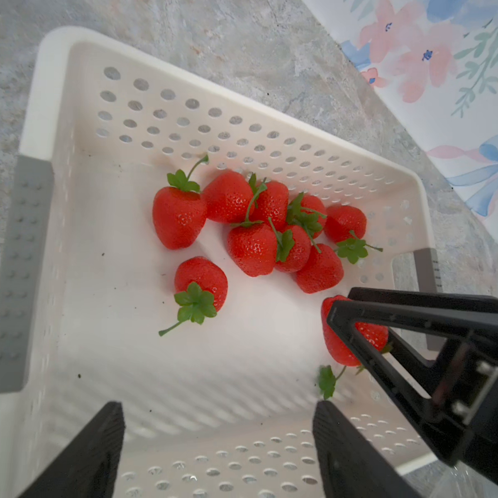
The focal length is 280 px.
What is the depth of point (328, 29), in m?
0.409
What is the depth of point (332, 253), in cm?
24.3
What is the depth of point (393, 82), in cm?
43.1
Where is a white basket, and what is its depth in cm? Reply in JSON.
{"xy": [216, 391], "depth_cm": 20.9}
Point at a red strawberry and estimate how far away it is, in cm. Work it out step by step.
Pixel: (319, 275)
Opposite edges: (308, 293), (333, 251)
Apparent size = sqrt((333 - 308)**2 + (293 - 251)**2) = 49 px
Actual size ~ 4.2 cm
Distance from the camera = focal length * actual size / apparent size = 280 * 4.2 / 49 = 24.0 cm
